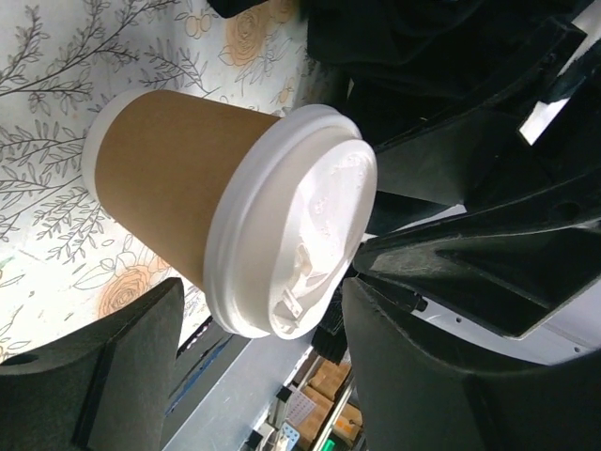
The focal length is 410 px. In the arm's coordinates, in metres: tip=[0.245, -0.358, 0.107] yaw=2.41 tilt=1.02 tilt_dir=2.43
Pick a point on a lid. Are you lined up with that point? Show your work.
Lid: pixel (289, 225)
Spot straight below the gripper: (264, 280)
Offset right in the image ≈ 0.004 m
Offset up in the image ≈ 0.032 m
Image right, in the arm's axes = (cos(yaw), sin(yaw)) = (cos(2.41), sin(2.41)) = (-0.744, 0.668)
Image up, in the arm's axes = (-sin(yaw), cos(yaw)) = (-0.668, -0.744)
Move = offset right × image right + offset up × image up = 0.004 × (-0.744, 0.668) + 0.032 × (-0.668, -0.744) = (-0.024, -0.021) m
New position = tip + move = (0.245, -0.358) + (-0.024, -0.021) = (0.221, -0.379) m
Distance to move = √((-0.024)² + (-0.021)²) = 0.032 m
Lined up (within 0.02 m)? 0.032 ≥ 0.02, so no
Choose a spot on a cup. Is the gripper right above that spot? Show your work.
Cup: pixel (239, 187)
Spot straight below the gripper: (264, 280)
Offset right in the image ≈ 0.001 m
Offset up in the image ≈ 0.040 m
Image right, in the arm's axes = (cos(yaw), sin(yaw)) = (cos(2.41), sin(2.41)) = (-0.744, 0.668)
Image up, in the arm's axes = (-sin(yaw), cos(yaw)) = (-0.668, -0.744)
Move = offset right × image right + offset up × image up = 0.001 × (-0.744, 0.668) + 0.040 × (-0.668, -0.744) = (-0.027, -0.029) m
New position = tip + move = (0.245, -0.358) + (-0.027, -0.029) = (0.218, -0.387) m
Distance to move = √((-0.027)² + (-0.029)²) = 0.040 m
Lined up (within 0.02 m)? 0.040 ≥ 0.02, so no
